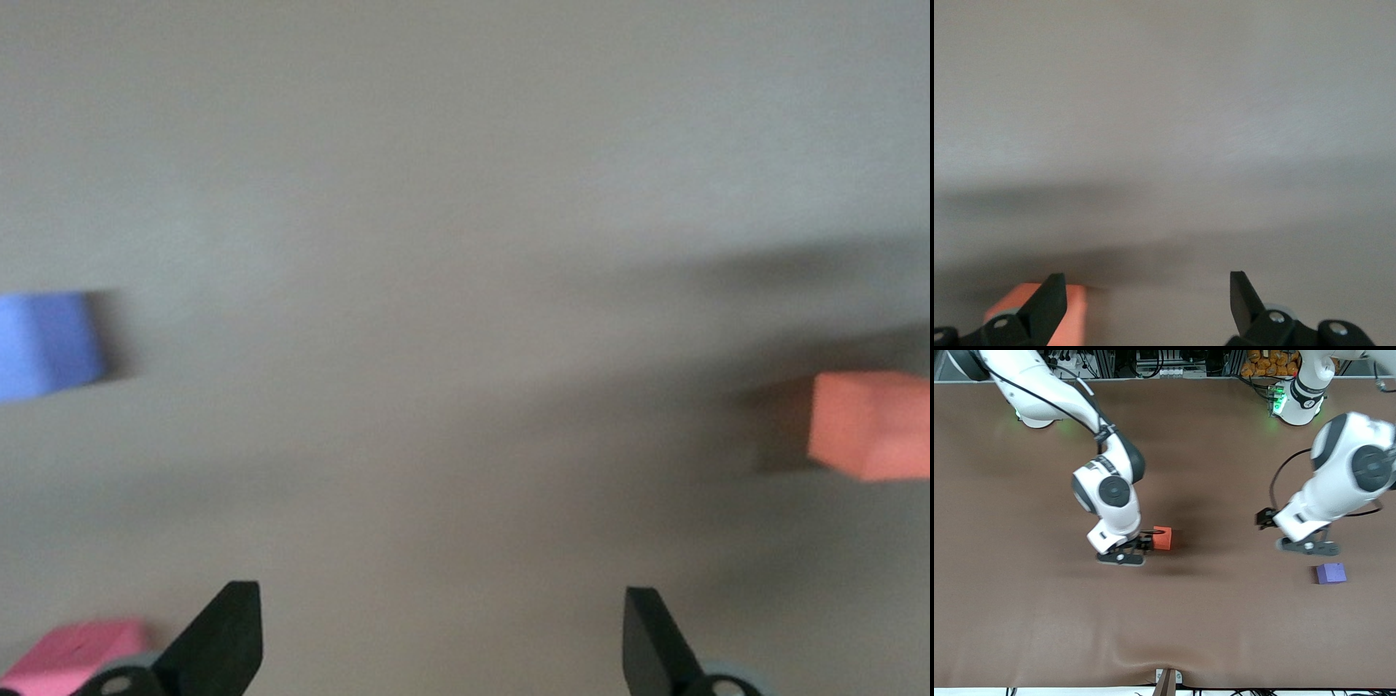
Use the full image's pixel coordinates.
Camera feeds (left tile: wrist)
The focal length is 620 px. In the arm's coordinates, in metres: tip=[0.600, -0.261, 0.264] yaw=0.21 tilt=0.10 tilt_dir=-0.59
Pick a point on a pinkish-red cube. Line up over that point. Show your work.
Pinkish-red cube: pixel (74, 657)
Spot straight below the gripper: (439, 416)
Offset right in the picture ≈ -0.254 m
Offset up in the picture ≈ -0.152 m
Picture right, in the arm's axes = (cos(yaw), sin(yaw)) = (cos(0.21), sin(0.21)) = (0.978, 0.208)
Picture up, in the arm's axes = (-sin(yaw), cos(yaw)) = (-0.208, 0.978)
Move = offset right × picture right + offset up × picture up = -0.254 × (0.978, 0.208) + (-0.152) × (-0.208, 0.978) = (-0.217, -0.201) m
Goal = tip + move = (0.600, -0.261) + (-0.217, -0.201) = (0.383, -0.462) m
Distance to move = √((-0.217)² + (-0.201)²) = 0.296 m
Lined up already (within 0.02 m)? 0.296 ≥ 0.02, so no
